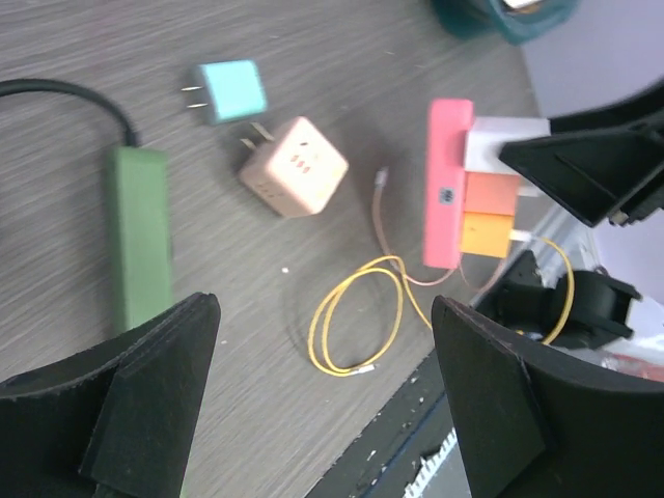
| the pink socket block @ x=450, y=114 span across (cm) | 3.0 |
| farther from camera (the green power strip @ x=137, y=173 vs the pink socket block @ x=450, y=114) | pink socket block |
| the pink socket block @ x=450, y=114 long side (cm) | 14.5 |
